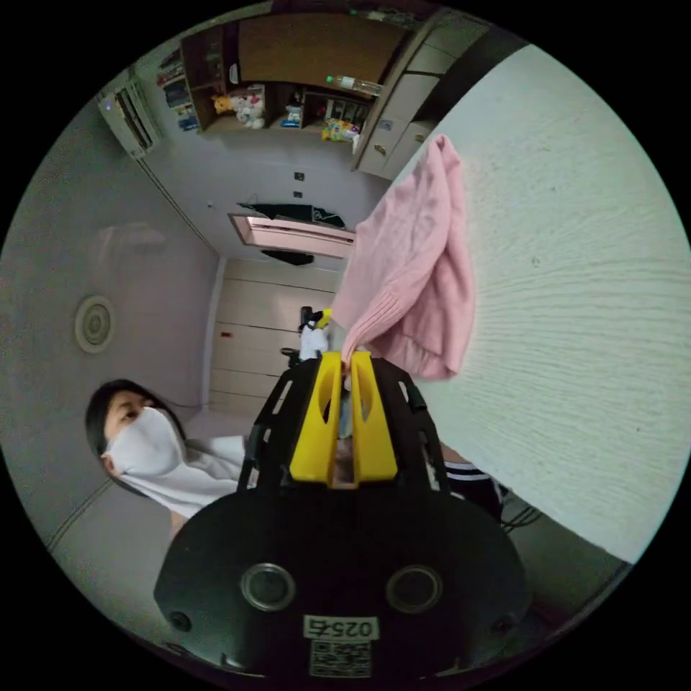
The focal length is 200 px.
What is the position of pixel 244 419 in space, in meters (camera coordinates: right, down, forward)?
(-1.991, 1.245, 3.519)

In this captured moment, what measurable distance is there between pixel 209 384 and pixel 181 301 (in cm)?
170.0

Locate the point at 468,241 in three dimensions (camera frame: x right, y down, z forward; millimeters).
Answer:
(135, -125, 181)

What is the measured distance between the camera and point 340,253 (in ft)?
10.383

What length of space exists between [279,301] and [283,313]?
0.230 m

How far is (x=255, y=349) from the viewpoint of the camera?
11.778ft

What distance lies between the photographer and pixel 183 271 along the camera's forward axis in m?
2.347

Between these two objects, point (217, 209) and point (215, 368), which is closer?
point (217, 209)

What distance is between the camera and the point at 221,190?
62.94 inches

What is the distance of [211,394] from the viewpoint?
3425mm

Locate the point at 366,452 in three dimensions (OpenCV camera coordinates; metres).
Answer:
(0.006, 0.034, 0.066)

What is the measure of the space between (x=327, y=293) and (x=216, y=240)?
2.277 metres

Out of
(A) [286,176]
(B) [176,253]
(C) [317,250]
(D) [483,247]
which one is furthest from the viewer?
(C) [317,250]

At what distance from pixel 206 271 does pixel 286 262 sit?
1.497m

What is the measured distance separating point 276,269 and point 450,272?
3.971 metres

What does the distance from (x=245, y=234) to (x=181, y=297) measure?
4.627ft

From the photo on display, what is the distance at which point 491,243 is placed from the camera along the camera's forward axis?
0.496ft

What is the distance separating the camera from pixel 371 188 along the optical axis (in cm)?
161.1

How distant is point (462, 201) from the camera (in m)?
0.180

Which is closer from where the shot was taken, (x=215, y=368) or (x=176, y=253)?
(x=176, y=253)

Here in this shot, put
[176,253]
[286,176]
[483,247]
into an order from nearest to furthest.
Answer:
1. [483,247]
2. [286,176]
3. [176,253]

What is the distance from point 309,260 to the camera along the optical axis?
3263 millimetres

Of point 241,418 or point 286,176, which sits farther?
point 241,418
